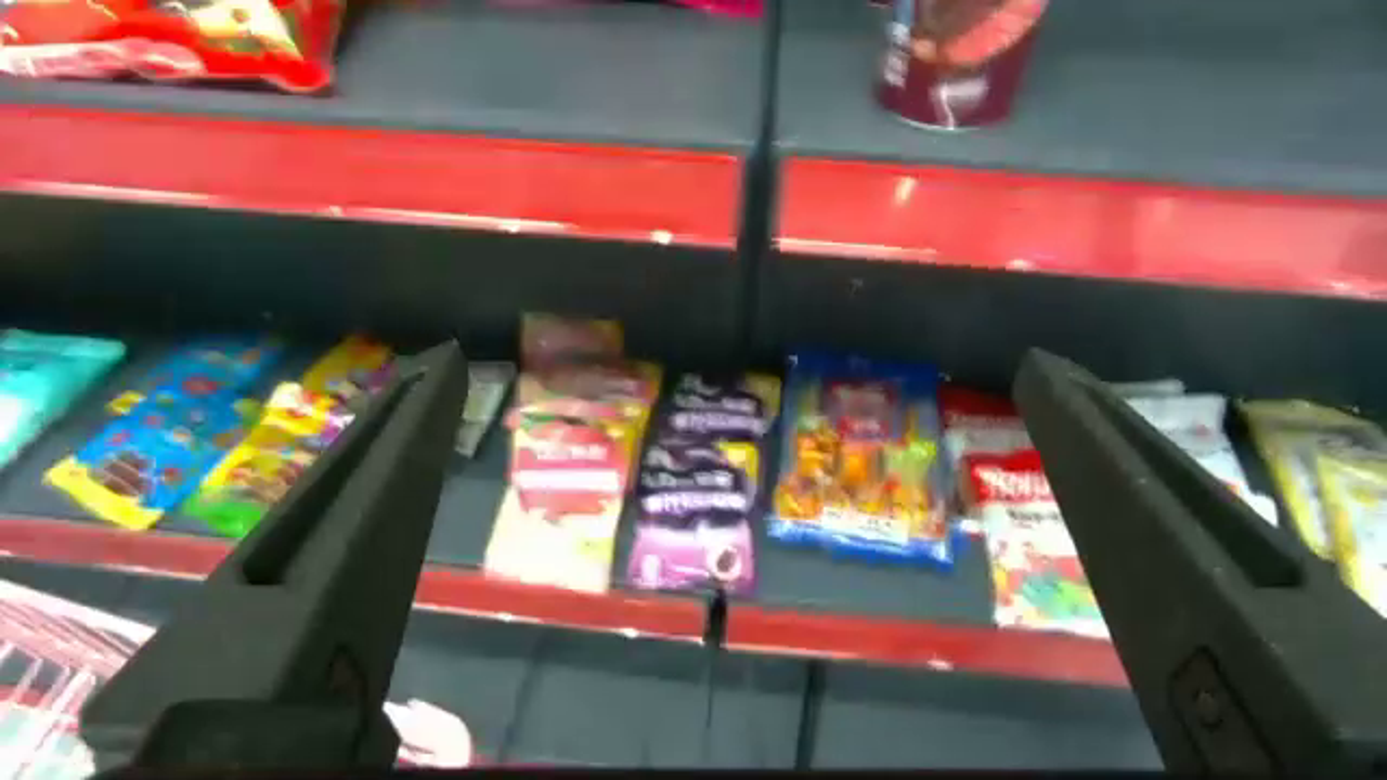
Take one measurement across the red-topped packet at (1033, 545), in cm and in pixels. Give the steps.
Real span ~ 15.7 cm
Edge pixels: (1013, 454), (1052, 630)
Span in pixels = sqrt((1052 - 1013)**2 + (630 - 454)**2) = 180 px
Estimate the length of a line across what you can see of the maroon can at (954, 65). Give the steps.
Real span ~ 5.9 cm
Edge pixels: (885, 65), (1023, 65)
Span in pixels = 1023 - 885 = 138 px
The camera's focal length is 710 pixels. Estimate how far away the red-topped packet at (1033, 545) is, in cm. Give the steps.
Depth = focal length * real span / span in pixels = 710 * 15.7 / 180 = 61.9 cm
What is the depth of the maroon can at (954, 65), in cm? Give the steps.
Depth = focal length * real span / span in pixels = 710 * 5.9 / 138 = 30.4 cm
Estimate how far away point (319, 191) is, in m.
0.328
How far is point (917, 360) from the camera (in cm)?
76.7
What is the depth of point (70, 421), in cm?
74.4
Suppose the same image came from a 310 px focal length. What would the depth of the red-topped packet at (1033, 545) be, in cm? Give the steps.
Depth = focal length * real span / span in pixels = 310 * 15.7 / 180 = 27.0 cm
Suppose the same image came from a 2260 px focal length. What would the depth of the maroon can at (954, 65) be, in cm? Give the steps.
Depth = focal length * real span / span in pixels = 2260 * 5.9 / 138 = 96.6 cm
